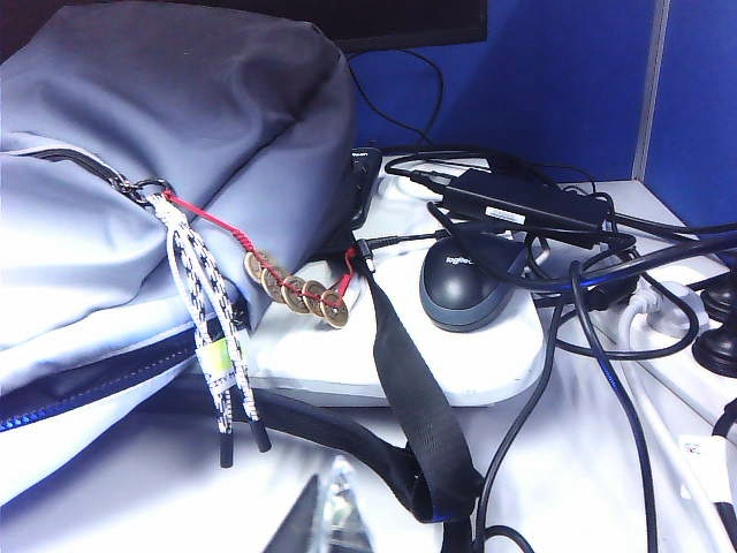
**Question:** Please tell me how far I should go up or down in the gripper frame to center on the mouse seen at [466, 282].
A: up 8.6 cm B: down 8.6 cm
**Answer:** B

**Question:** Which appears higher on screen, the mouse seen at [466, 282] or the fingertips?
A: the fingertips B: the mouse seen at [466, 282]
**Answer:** B

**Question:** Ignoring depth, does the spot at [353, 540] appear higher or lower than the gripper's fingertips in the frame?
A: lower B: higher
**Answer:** A

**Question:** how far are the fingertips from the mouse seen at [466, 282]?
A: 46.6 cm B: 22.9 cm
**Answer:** B

